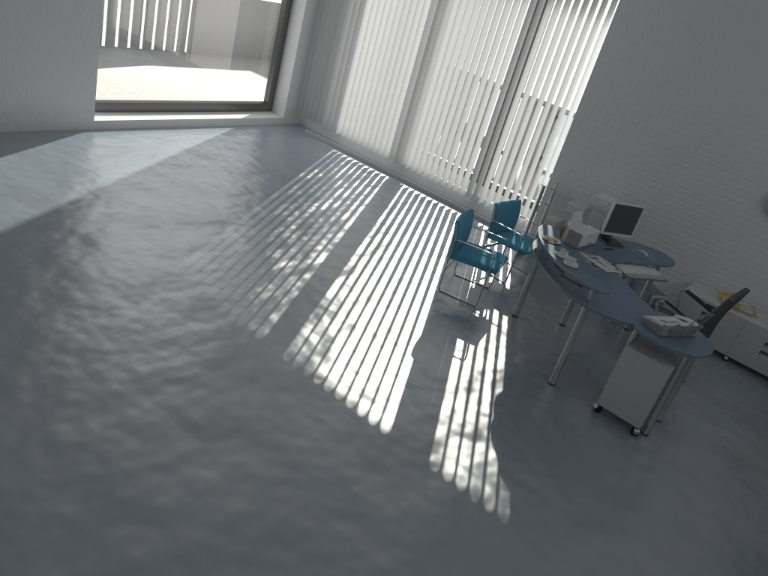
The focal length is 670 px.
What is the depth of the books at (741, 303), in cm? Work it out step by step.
Edges: (718, 291), (751, 309)
Actual span ≈ 37.1 cm
Span in the image = √((751 − 718)² + (309 − 291)²) = 38 px
Distance = focal length × actual span ÷ span in the image = 670 × 37.1 ÷ 38 = 654.1 cm
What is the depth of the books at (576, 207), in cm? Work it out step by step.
Edges: (567, 206), (591, 210)
Actual span ≈ 27.3 cm
Span in the image = √((591 − 567)² + (210 − 206)²) = 24 px
Distance = focal length × actual span ÷ span in the image = 670 × 27.3 ÷ 24 = 762.1 cm
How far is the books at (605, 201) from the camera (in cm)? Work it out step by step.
Edges: (590, 199), (615, 202)
Actual span ≈ 26.5 cm
Span in the image = √((615 − 590)² + (202 − 199)²) = 25 px
Distance = focal length × actual span ÷ span in the image = 670 × 26.5 ÷ 25 = 710.2 cm
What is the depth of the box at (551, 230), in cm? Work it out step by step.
Edges: (536, 230), (563, 231)
Actual span ≈ 30.1 cm
Span in the image = √((563 − 536)² + (231 − 230)²) = 27 px
Distance = focal length × actual span ÷ span in the image = 670 × 30.1 ÷ 27 = 746.9 cm
